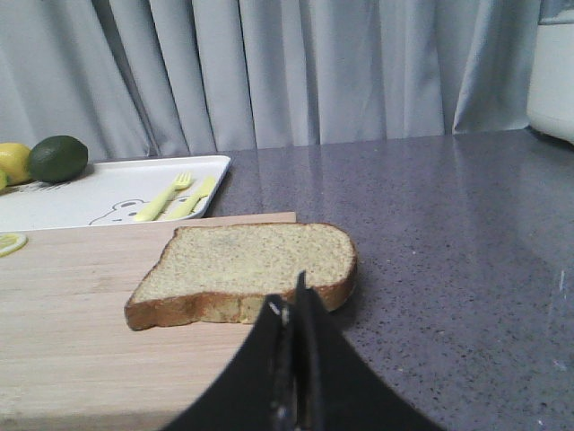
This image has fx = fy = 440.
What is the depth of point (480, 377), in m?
0.23
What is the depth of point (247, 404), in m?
0.07
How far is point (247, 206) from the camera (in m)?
0.51
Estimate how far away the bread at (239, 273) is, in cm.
28.9
